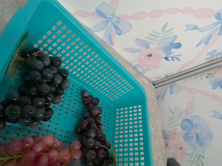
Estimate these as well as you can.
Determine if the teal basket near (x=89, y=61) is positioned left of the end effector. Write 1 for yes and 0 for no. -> 1
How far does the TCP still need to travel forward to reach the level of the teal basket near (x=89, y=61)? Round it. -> Approx. 0.25 meters.
